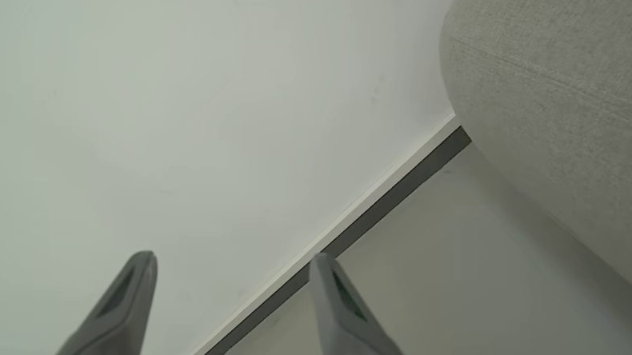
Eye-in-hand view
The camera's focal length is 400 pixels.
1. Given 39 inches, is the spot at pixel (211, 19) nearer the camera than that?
yes
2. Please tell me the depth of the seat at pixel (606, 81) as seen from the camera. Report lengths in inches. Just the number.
9.8
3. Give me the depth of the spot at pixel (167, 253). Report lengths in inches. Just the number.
29.2
